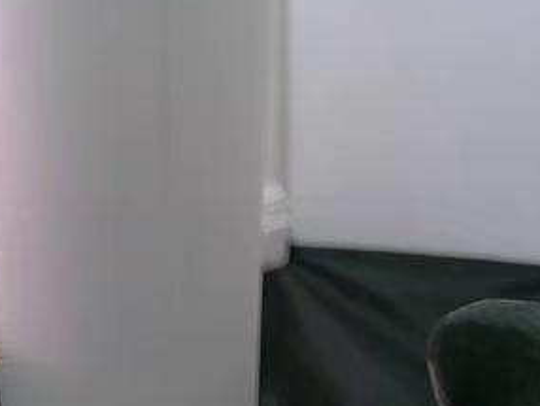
How long would a straight line from pixel [25, 48] to pixel [99, 51] be? Answer in mm.

8 mm

Estimate depth: pixel [114, 357]. Answer in mm.

82 mm

How much further from the lens than pixel [25, 48] is pixel [329, 29]? Answer in mm.

495 mm

Distance of pixel [185, 229] from the lens? Answer in mm.

82 mm

closer to camera: pixel [454, 355] or pixel [99, 51]?

pixel [99, 51]

Please report the distance between the lens and pixel [202, 65]. Answer in mm.

79 mm

